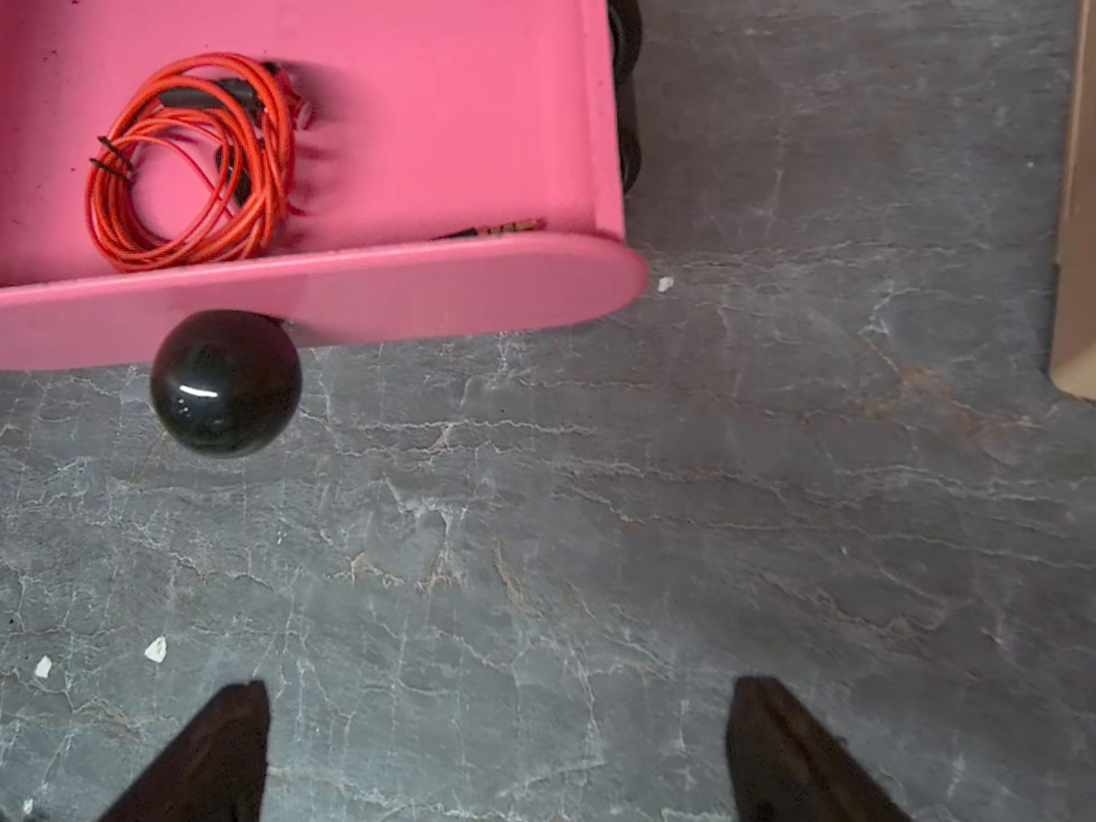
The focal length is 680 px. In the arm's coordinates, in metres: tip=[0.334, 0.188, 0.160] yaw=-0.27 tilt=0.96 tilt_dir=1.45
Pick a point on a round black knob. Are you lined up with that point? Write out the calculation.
Round black knob: pixel (230, 360)
Where the gripper would land if lowered vertically: (581, 719)
Gap right in the image ≈ -0.054 m
Gap up in the image ≈ 0.060 m
Image right, in the arm's axes = (cos(yaw), sin(yaw)) = (cos(-0.27), sin(-0.27)) = (0.964, -0.267)
Image up, in the arm's axes = (-sin(yaw), cos(yaw)) = (0.267, 0.964)
Move = gap right * image right + gap up * image up = -0.054 * (0.964, -0.267) + 0.060 * (0.267, 0.964) = (-0.036, 0.072) m
Goal = tip + move = (0.334, 0.188) + (-0.036, 0.072) = (0.298, 0.260) m
Length of the move = sqrt((-0.036)^2 + 0.072^2) = 0.080 m
Lined up (within 0.02 m)? 0.080 >= 0.02, so no
